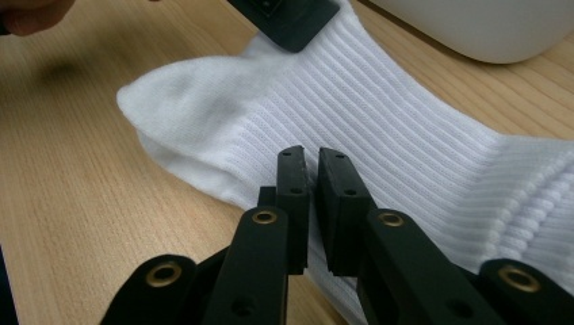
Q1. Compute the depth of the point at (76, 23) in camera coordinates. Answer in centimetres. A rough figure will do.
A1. The point at (76, 23) sits about 18 centimetres away.

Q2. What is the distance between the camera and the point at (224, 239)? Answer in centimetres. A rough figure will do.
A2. Approximately 12 centimetres.

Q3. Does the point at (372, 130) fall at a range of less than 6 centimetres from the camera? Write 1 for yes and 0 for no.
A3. 0

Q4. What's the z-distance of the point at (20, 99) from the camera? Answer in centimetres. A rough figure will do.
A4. The depth is 16 centimetres.

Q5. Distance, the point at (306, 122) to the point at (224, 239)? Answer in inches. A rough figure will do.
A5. It's about 2 inches.

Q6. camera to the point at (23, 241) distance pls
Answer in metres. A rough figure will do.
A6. Close to 0.12 metres.

